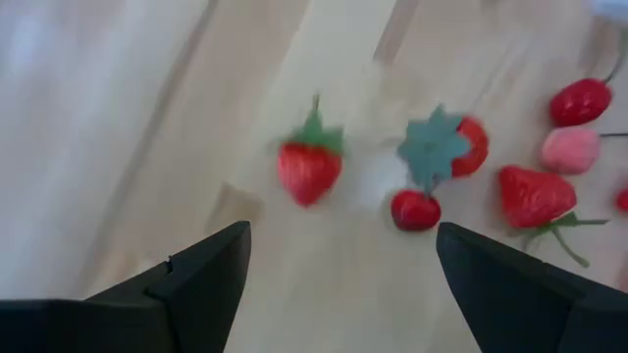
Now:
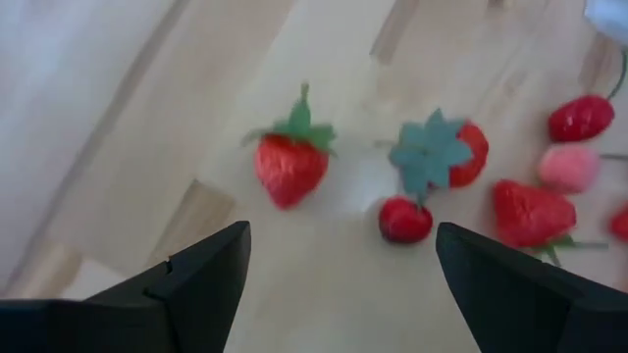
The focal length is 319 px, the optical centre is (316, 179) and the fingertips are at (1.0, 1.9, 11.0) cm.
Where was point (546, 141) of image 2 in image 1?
[547, 126]
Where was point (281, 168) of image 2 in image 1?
[300, 171]
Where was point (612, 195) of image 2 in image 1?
[615, 171]
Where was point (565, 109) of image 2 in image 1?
[564, 94]
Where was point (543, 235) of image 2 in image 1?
[546, 217]
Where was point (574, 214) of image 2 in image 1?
[575, 195]
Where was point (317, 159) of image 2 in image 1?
[331, 161]
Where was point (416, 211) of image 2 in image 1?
[424, 201]
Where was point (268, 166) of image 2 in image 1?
[288, 169]
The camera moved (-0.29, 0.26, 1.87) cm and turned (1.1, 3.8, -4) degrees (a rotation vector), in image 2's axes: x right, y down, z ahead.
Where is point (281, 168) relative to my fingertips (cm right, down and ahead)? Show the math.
In image 1: (300, 171)
Lens distortion: small
With the camera's turn undone = (300, 171) rotated by (-1.1, -3.8, 4) degrees = (279, 175)
Parallax in y = 175 - 168 = 7 px, too small to triangulate
Estimated depth ≈ 13.4 cm
Right of the camera = (x - centre x) × depth / focal length = (281 - 316) × 13.4 / 319 = -1.5 cm
Down from the camera = (y - centre y) × depth / focal length = (168 - 179) × 13.4 / 319 = -0.5 cm
From the fingertips = (right, down, depth) - fingertips = (-1.5, -0.5, 13.4) - (1.0, 1.9, 11.0) = (-2.5, -2.4, 2.4) cm
Between the fingers? no
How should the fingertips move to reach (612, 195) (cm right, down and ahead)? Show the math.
In image 1: (615, 171)
Lens distortion: small
With the camera's turn undone = (615, 171) rotated by (-1.1, -3.8, 4) degrees = (577, 196)
Parallax in x = 577 - 612 = -35 px
Pixels from centre = 577 - 316 = 261 px
Depth = (focal length × move right - pixels from centre × move ahead) / parallax = (319 × (-0.29) - 261 × 1.87) / (-35) = (-92.51 - 488.07) / (-35) = -580.58 / (-35) = 16.6 cm
Right of the camera ≈ 15.6 cm
Down from the camera ≈ 0.8 cm
From the fingertips = (right, down, depth) - fingertips = (15.6, 0.8, 16.6) - (1.0, 1.9, 11.0) = (14.6, -1.1, 5.6) cm
Between the fingers? no
